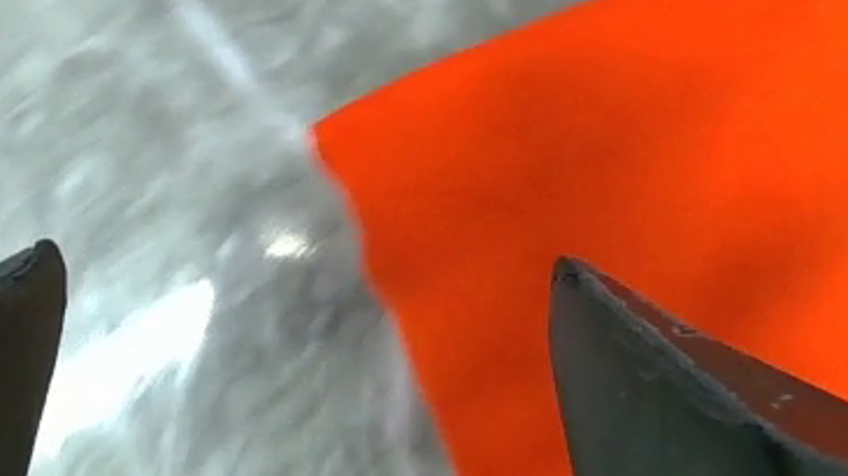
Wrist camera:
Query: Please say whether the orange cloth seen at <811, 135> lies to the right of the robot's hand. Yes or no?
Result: Yes
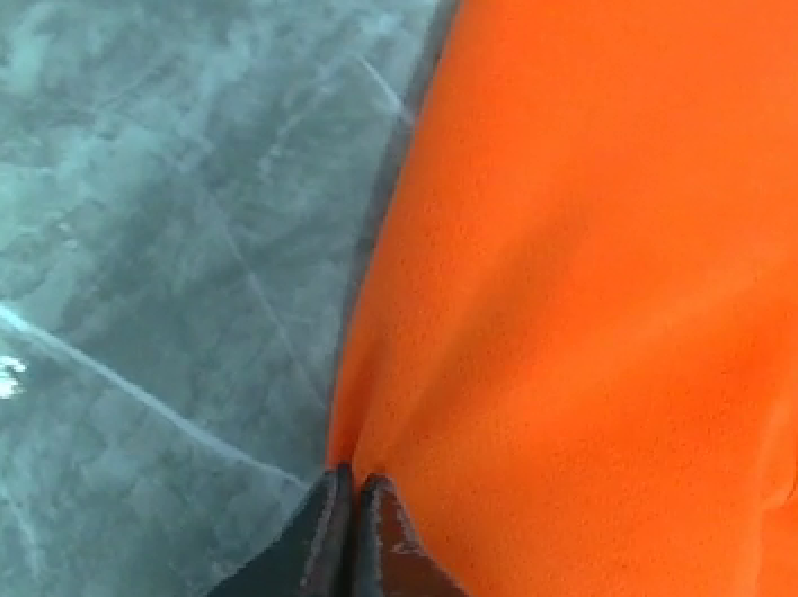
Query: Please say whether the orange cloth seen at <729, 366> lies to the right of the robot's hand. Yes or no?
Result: Yes
